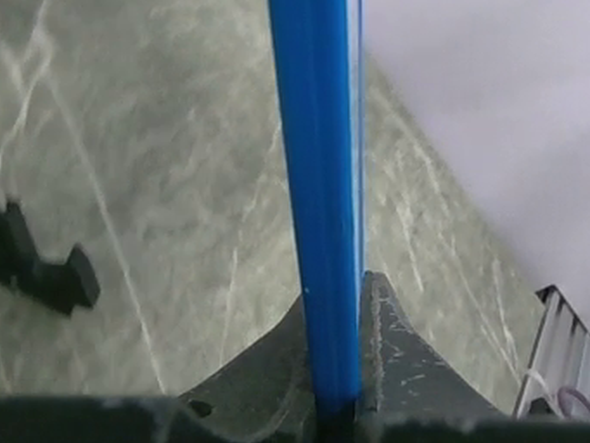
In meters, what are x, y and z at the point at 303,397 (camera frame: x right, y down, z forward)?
(0.001, 0.021, 0.082)

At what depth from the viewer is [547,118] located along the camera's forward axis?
26.79 inches

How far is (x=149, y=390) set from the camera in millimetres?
355

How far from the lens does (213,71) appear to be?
20.16 inches

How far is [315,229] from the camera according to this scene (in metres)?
0.07

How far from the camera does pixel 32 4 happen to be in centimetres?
42.1

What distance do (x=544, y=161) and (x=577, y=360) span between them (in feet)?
0.73

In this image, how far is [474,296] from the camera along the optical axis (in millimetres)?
628

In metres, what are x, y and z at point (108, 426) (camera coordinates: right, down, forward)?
(-0.009, 0.010, 0.036)

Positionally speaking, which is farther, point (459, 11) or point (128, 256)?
point (459, 11)

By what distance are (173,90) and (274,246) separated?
126 mm

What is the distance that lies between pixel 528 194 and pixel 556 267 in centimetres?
9.6

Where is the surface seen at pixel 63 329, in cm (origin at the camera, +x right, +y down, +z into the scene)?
(-10.9, 5.1, 33.9)

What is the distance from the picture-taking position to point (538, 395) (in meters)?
0.62

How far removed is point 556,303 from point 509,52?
11.40 inches

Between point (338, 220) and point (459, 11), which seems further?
point (459, 11)

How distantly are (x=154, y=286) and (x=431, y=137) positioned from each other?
0.43m

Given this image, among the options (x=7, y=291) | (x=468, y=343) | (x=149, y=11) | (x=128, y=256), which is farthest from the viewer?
(x=468, y=343)

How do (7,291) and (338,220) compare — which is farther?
(7,291)

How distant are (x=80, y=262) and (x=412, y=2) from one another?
49.9 centimetres

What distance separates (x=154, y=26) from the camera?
489mm

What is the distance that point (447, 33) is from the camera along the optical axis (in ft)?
2.28

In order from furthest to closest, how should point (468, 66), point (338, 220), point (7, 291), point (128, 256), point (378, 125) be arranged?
point (468, 66)
point (378, 125)
point (128, 256)
point (7, 291)
point (338, 220)
